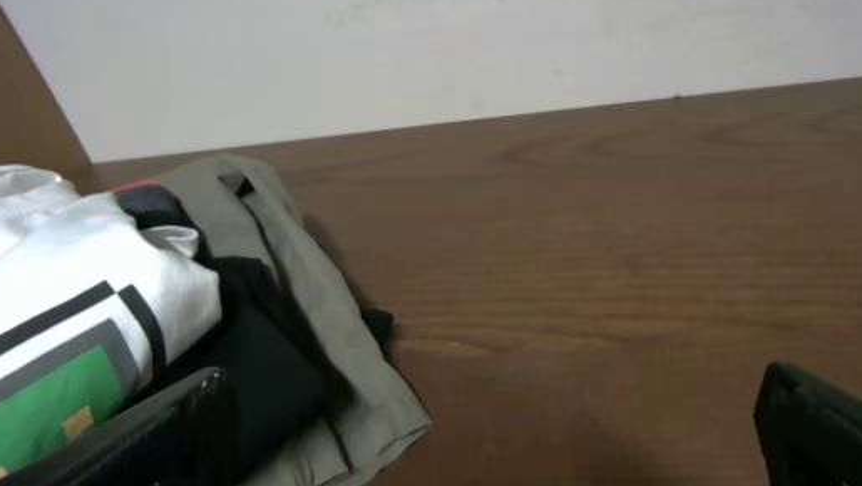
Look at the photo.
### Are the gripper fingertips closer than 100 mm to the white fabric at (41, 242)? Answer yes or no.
no

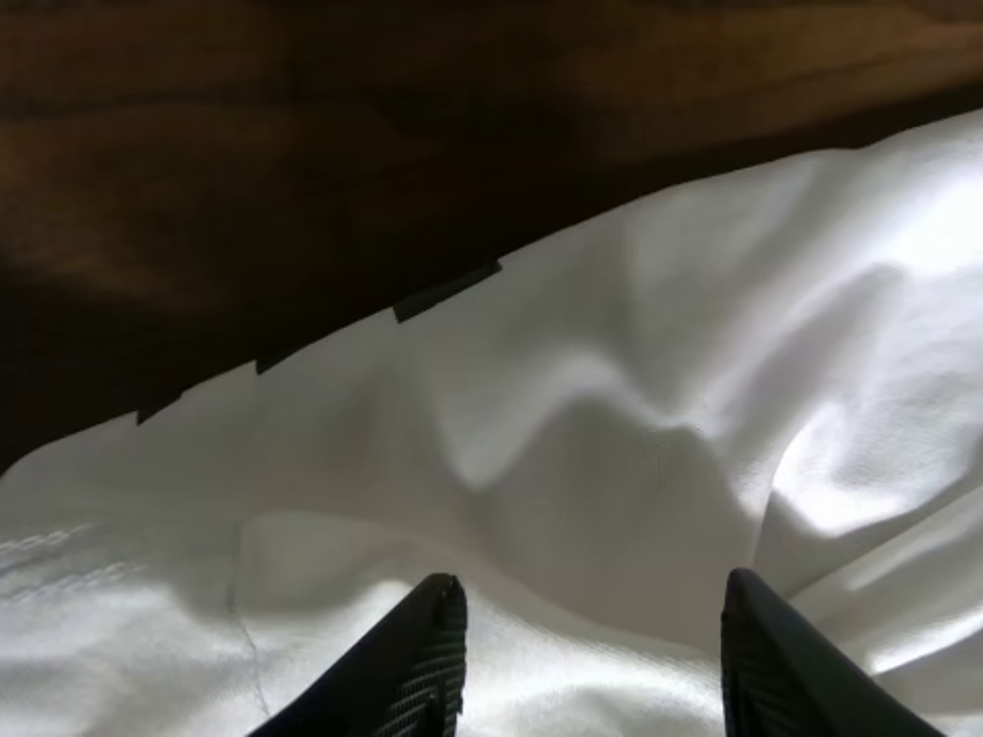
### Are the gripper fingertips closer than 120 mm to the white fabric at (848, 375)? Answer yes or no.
yes

